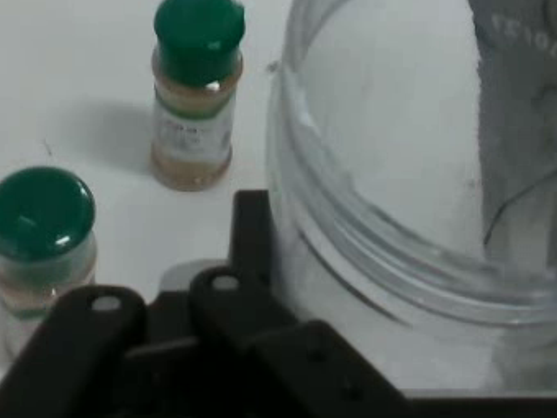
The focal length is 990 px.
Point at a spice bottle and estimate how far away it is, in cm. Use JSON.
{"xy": [199, 23], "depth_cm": 38.4}
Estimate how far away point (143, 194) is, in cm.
45.2
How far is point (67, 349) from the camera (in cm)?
12.7
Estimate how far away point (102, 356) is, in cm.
12.7
